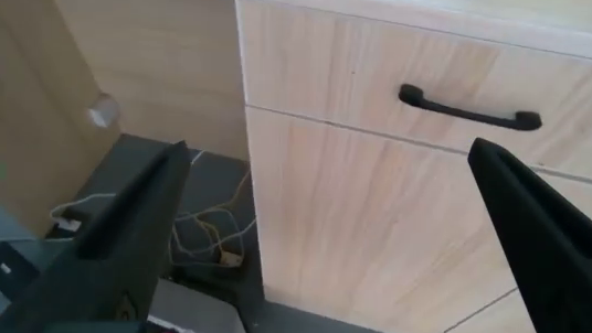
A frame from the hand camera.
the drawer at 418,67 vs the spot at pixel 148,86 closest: drawer at 418,67
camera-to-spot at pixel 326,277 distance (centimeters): 91.3
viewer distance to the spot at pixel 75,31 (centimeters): 110.1
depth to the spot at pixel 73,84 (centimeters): 118.6
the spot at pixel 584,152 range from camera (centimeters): 37.2
